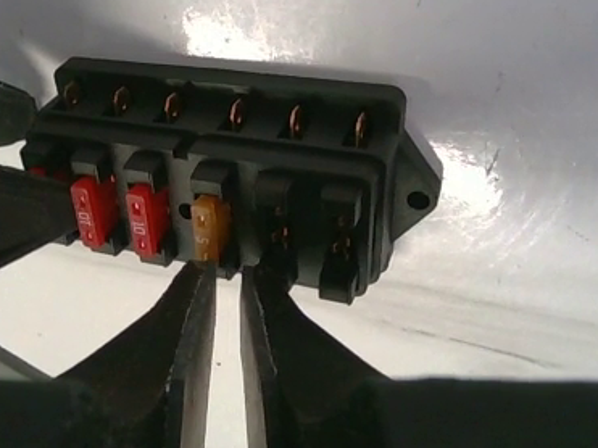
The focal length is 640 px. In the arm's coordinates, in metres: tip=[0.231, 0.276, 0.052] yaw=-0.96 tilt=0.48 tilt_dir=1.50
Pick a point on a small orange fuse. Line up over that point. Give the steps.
Small orange fuse: at (210, 213)
Spot straight below the gripper: (232, 247)
Gap right in the picture ≈ -0.004 m
Gap up in the picture ≈ 0.012 m
Picture right, in the arm's axes = (cos(yaw), sin(yaw)) = (cos(-0.96), sin(-0.96)) = (0.574, -0.819)
Picture up, in the arm's axes = (-sin(yaw), cos(yaw)) = (0.819, 0.574)
Move = gap right × picture right + gap up × picture up = -0.004 × (0.574, -0.819) + 0.012 × (0.819, 0.574) = (0.008, 0.010) m
Goal = tip + move = (0.231, 0.276) + (0.008, 0.010) = (0.239, 0.286) m
Distance to move = √(0.008² + 0.010²) = 0.013 m
Lined up before the move (within 0.02 m)? 0.013 < 0.02, so yes
